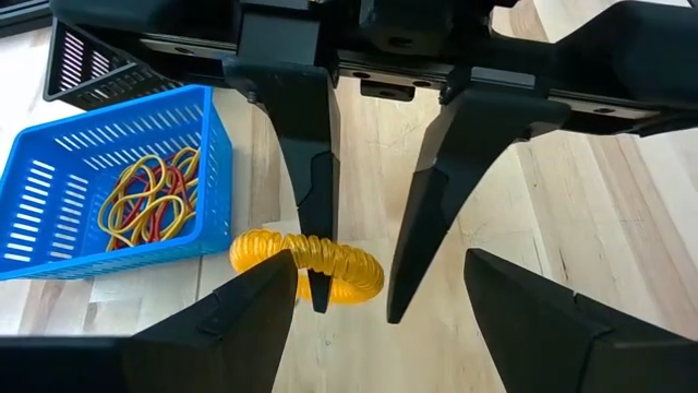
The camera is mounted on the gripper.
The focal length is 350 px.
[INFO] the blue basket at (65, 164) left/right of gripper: Left.
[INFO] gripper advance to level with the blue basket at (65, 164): 16.7 centimeters.
